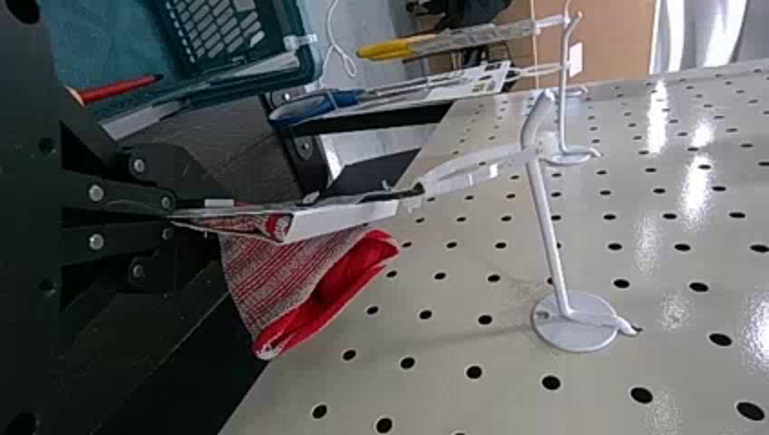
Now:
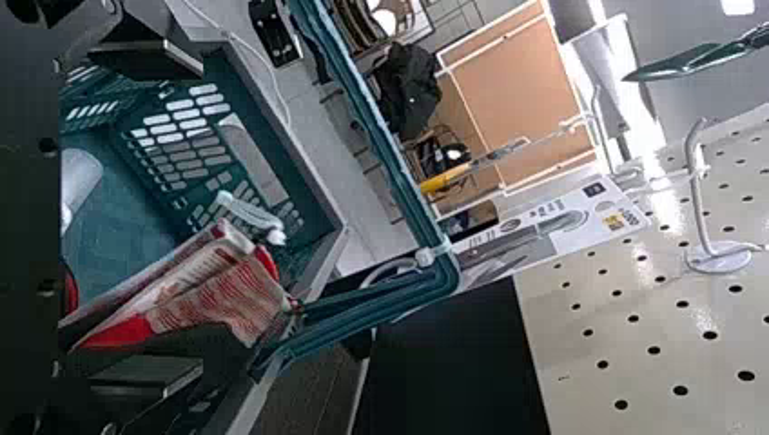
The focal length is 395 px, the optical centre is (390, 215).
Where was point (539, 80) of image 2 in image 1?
[620, 17]
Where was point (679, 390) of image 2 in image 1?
[462, 220]
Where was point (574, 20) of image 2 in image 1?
out of view
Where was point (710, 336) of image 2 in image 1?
[512, 197]
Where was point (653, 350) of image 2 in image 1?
[470, 199]
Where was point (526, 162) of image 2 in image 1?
hidden
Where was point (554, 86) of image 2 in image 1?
[633, 28]
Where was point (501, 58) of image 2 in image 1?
out of view
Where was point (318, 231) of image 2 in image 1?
[273, 46]
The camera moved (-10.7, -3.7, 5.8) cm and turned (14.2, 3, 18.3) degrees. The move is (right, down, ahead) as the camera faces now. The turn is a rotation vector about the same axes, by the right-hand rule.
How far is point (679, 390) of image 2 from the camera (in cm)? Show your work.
Same point in image 1: (462, 220)
Lens distortion: small
With the camera's turn undone = (462, 220) rotated by (-14.2, -3, -18.3) degrees = (456, 298)
Shift in x = 456 - 679 = -223 px
Pixels from centre = 456 - 390 = 66 px
Depth = (focal length · move right - pixels from centre · move ahead) / shift = (395 · (-10.7) - 66 · 5.8) / (-223) = (-4226.5 - 382.8) / (-223) = -4609.3 / (-223) = 20.7 cm
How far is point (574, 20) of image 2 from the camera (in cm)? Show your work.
Same point in image 1: out of view, so can't triangulate
Estimated depth ≈ 391.4 cm
